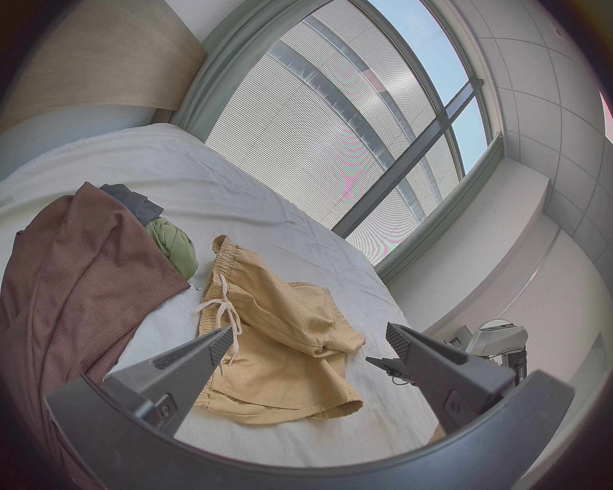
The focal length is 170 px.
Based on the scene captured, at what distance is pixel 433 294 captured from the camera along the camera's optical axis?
158.1 cm

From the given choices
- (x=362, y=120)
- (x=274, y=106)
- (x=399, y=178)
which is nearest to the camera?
(x=274, y=106)

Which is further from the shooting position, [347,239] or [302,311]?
[347,239]

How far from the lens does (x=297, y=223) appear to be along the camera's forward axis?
0.91m

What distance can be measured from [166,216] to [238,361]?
1.075 ft

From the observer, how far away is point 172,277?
0.21m

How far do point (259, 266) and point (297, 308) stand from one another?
97 millimetres

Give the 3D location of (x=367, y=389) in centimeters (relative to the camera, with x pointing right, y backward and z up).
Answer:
(16.3, -32.7, -37.8)

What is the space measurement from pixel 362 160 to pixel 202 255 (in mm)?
1370

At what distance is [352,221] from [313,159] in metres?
0.65

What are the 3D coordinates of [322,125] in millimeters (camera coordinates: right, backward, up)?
(122, -1012, 844)

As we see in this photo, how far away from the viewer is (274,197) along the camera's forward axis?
97.5cm

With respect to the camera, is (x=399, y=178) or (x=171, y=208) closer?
(x=171, y=208)

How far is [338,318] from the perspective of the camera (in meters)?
0.49

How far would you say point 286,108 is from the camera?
0.89m

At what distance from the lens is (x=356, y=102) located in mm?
954

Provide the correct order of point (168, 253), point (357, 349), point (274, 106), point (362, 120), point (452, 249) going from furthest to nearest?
point (452, 249) > point (362, 120) > point (274, 106) > point (357, 349) > point (168, 253)

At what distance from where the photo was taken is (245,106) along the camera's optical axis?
2.688ft

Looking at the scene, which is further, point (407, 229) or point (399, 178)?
point (407, 229)

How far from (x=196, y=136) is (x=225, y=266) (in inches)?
40.03

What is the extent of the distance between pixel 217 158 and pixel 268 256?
71.7 cm

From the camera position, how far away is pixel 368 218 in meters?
1.50

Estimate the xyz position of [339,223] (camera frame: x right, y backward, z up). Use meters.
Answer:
(0.324, -1.558, 0.203)
